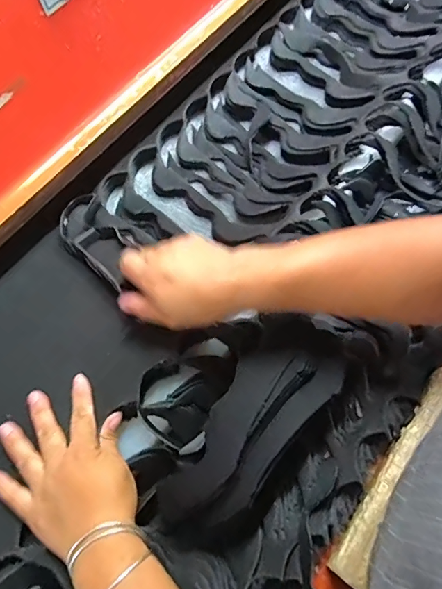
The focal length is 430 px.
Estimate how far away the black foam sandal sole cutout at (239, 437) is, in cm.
40.6
